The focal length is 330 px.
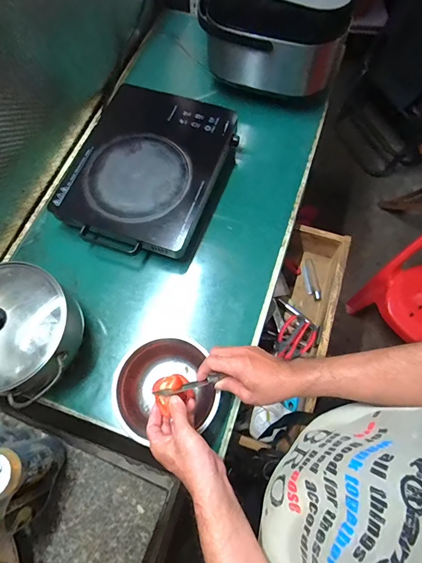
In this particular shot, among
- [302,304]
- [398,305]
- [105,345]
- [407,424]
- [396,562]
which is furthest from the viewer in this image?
[398,305]

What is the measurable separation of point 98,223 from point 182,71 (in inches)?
24.64

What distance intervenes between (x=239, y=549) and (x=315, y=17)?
3.055ft

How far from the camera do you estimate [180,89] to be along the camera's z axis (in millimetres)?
991

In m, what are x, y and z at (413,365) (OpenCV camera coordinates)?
(0.244, 0.101, 0.392)

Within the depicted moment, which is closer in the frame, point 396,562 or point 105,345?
point 396,562

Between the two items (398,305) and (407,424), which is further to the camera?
(398,305)

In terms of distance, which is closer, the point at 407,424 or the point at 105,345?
the point at 407,424

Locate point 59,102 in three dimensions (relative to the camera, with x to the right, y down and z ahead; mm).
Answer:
(-362, -429, 780)

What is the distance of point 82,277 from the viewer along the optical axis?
690mm

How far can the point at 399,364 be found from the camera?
1.314 feet

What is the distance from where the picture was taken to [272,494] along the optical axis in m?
0.40

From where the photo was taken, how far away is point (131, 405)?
1.870ft

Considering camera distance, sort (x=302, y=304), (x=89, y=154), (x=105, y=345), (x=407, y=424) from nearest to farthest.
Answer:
(x=407, y=424) < (x=105, y=345) < (x=89, y=154) < (x=302, y=304)

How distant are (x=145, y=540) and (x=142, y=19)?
129.9 centimetres

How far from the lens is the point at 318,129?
0.87m

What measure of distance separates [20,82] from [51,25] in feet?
0.53

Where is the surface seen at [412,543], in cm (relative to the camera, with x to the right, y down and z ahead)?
(14.0, 18.2, 22.6)

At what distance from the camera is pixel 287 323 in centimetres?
79.0

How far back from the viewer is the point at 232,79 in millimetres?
867

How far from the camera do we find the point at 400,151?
6.149 ft

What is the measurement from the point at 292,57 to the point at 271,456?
85.8cm

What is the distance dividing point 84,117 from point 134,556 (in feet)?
3.21
